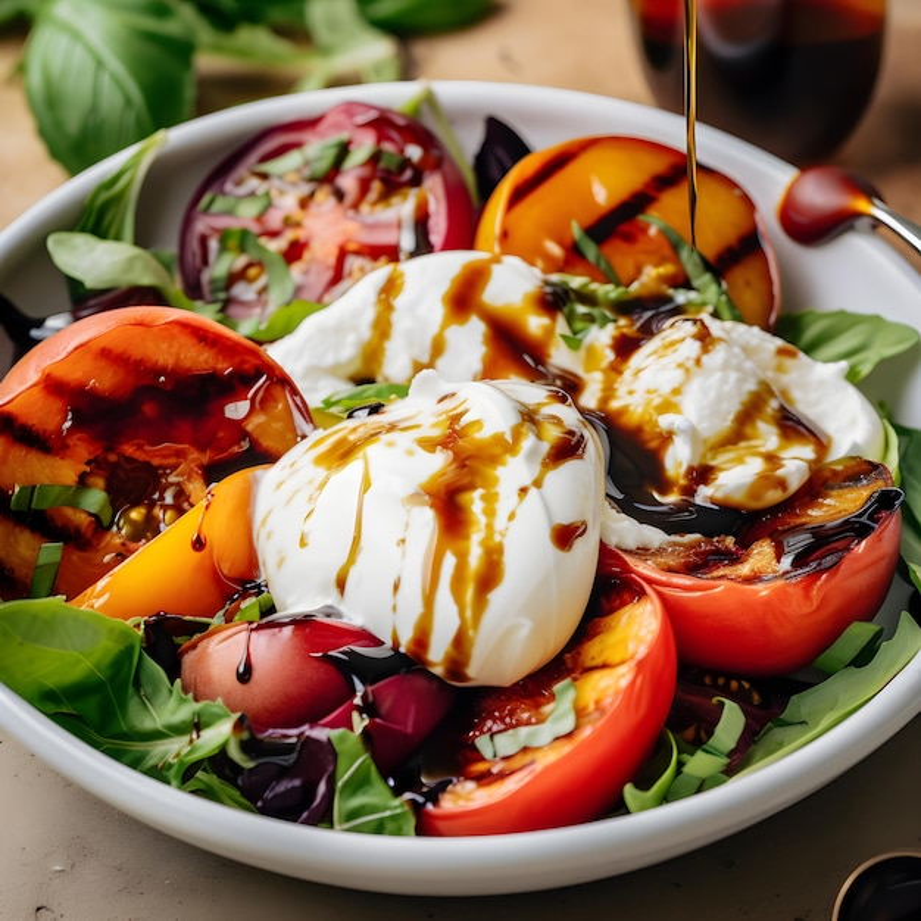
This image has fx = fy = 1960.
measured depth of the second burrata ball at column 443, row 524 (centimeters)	41.4
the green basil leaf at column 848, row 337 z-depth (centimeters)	50.5
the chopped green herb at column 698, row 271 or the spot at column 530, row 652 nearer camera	spot at column 530, row 652
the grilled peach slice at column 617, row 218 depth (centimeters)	51.7
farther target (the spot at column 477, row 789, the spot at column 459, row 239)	spot at column 459, row 239
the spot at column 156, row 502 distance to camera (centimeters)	45.2
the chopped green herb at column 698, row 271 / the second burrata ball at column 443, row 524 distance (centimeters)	13.1
